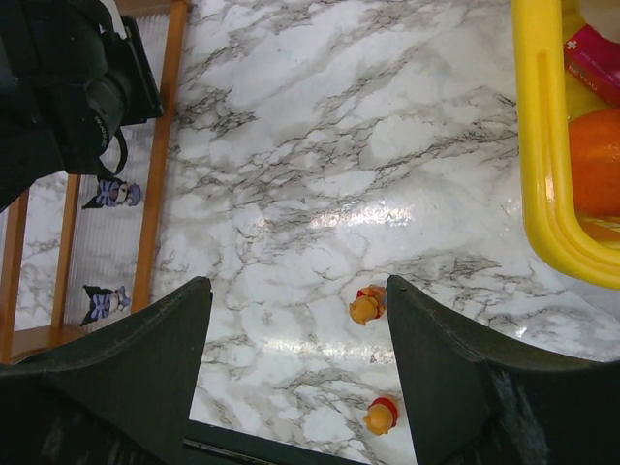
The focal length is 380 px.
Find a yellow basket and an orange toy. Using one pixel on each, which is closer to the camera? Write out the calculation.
Yellow basket: at (579, 247), depth: about 11.5 cm
Orange toy: at (382, 417), depth: about 34.2 cm
Comparison: 11.5 < 34.2
Closer to the camera: yellow basket
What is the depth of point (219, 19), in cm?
48.1
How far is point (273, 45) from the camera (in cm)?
44.6
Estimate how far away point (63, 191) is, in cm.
60.8
